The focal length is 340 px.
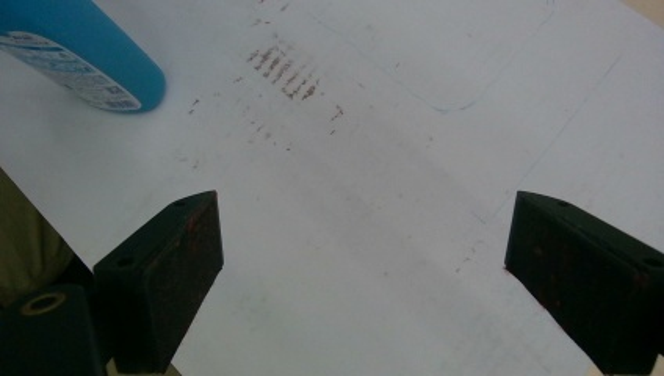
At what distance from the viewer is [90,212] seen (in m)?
0.346

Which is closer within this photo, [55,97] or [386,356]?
[386,356]

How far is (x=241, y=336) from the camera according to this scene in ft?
1.036

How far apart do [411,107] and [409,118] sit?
0.042 ft

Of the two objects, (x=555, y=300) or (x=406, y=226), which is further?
(x=406, y=226)

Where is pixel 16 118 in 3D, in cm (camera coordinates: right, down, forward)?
(-34.3, -7.6, 36.9)

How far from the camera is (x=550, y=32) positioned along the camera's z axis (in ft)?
1.232

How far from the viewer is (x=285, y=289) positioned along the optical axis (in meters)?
0.324

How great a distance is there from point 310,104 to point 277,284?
0.188 m

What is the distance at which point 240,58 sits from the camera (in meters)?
0.379

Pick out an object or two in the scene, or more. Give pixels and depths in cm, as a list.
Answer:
- printed label (71, 69): 28.4 cm

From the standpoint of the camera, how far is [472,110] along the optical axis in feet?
1.174

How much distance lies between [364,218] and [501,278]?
141 millimetres

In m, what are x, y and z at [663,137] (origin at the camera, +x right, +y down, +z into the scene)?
(0.337, -0.051, 0.344)

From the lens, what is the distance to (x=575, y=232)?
0.239 ft

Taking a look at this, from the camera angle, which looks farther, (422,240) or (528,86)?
(528,86)

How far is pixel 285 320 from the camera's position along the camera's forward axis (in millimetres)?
318

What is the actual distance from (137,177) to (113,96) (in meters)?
0.083
